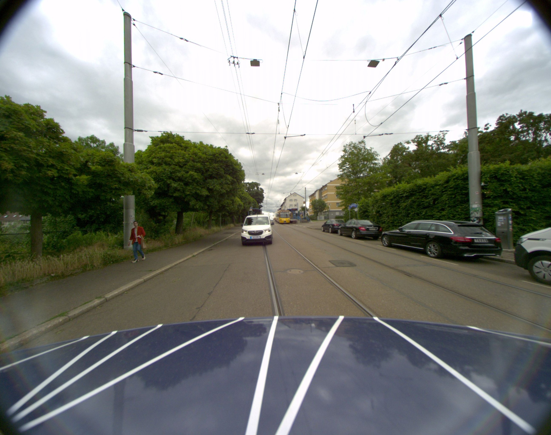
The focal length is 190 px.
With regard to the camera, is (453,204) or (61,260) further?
(453,204)

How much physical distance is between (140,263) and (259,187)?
242ft

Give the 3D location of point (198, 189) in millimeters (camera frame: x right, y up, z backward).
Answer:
(-4292, 1628, -10621)

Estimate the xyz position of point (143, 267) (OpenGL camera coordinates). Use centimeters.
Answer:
(-487, -174, -707)

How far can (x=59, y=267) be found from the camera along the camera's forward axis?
5478 millimetres

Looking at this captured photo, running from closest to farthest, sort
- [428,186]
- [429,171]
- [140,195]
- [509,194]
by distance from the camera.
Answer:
1. [140,195]
2. [509,194]
3. [428,186]
4. [429,171]

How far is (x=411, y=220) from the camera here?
1364 centimetres

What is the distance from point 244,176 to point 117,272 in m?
10.7

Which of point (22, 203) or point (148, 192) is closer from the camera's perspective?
point (22, 203)

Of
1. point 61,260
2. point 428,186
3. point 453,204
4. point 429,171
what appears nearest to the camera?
point 61,260

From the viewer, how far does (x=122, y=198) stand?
601 centimetres

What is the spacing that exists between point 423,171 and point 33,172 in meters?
44.7

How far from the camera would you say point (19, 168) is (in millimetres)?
3576

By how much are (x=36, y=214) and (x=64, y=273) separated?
181cm

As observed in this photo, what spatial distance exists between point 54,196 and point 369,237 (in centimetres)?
1645

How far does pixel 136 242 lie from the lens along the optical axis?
7.21 meters

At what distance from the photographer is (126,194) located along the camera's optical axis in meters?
6.21

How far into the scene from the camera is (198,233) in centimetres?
1640

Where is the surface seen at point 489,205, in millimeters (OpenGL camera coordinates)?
(10029, 669, -9102)

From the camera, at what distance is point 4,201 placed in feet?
13.8

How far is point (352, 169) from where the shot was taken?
2690 cm

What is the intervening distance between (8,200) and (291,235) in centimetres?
1466
